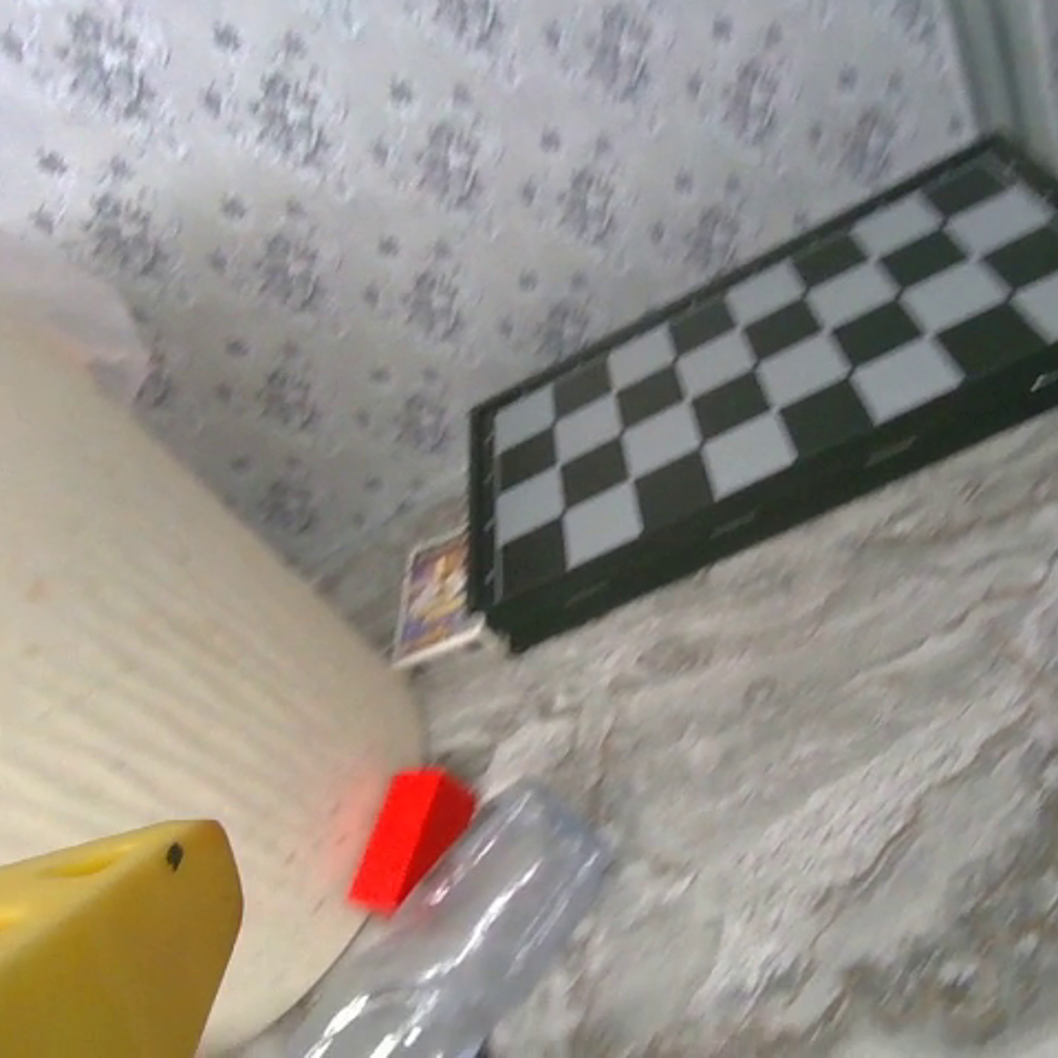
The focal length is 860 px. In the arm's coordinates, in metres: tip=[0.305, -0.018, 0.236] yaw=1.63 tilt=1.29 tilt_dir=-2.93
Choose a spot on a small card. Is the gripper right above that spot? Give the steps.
Small card: pixel (439, 600)
Where the gripper would land: below the image
Offset right in the image ≈ -0.232 m
Offset up in the image ≈ 0.283 m
Image right, in the arm's axes = (cos(yaw), sin(yaw)) = (cos(1.63), sin(1.63)) = (-0.059, 0.998)
Image up, in the arm's axes = (-sin(yaw), cos(yaw)) = (-0.998, -0.059)
Move = offset right × image right + offset up × image up = -0.232 × (-0.059, 0.998) + 0.283 × (-0.998, -0.059) = (-0.269, -0.248) m
New position = tip + move = (0.305, -0.018) + (-0.269, -0.248) = (0.036, -0.266) m
Distance to move = √((-0.269)² + (-0.248)²) = 0.366 m
Lined up (within 0.02 m)? 0.366 ≥ 0.02, so no
